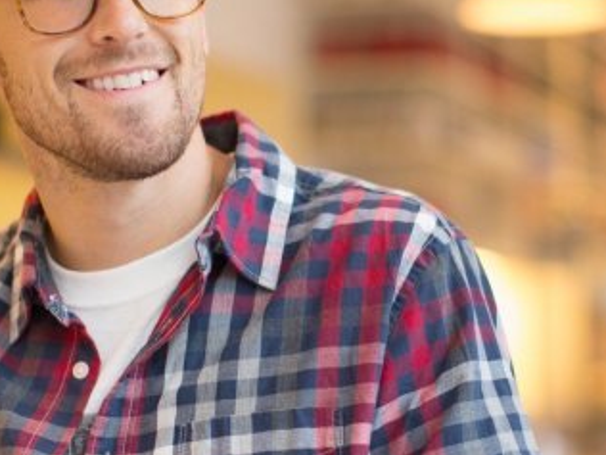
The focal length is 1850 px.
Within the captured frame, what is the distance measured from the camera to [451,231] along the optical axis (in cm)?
175

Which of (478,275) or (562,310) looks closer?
(478,275)

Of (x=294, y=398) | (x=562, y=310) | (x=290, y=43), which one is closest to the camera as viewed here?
(x=294, y=398)

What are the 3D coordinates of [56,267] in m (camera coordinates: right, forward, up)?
(-0.25, 1.87, -0.04)

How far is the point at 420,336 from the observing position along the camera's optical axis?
166cm

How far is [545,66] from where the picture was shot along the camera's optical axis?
10756 mm

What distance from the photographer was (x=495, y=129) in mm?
9630

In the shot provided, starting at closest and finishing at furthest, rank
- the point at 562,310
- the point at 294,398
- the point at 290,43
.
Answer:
the point at 294,398 < the point at 290,43 < the point at 562,310

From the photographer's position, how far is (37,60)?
1.83 m

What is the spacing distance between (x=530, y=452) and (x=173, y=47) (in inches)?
20.8

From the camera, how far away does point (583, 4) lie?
6091 mm

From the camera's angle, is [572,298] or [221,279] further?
[572,298]

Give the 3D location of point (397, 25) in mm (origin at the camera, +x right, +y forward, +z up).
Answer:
(447, 8720, 946)

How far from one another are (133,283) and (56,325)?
0.09m

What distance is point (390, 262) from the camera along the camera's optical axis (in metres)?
1.70

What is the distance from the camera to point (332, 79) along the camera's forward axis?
8.77 meters

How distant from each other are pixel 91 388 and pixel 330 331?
0.24 metres

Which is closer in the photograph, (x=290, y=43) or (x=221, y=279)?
(x=221, y=279)

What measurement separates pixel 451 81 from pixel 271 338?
7.24m

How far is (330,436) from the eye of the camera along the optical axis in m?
1.65

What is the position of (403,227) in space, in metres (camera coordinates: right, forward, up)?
(0.09, 1.72, 0.00)

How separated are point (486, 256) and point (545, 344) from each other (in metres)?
1.04

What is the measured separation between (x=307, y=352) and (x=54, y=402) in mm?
252
